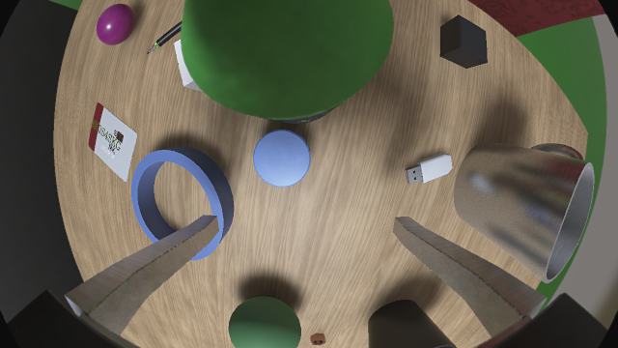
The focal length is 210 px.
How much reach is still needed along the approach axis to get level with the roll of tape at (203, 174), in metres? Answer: 0.023 m
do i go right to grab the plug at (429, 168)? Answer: Yes
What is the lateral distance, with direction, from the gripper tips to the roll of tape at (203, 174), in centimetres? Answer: Left 6.9 cm
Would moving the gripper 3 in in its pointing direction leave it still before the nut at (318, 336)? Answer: No
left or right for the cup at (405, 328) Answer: Right
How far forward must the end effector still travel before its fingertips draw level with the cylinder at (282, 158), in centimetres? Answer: 2.6 cm
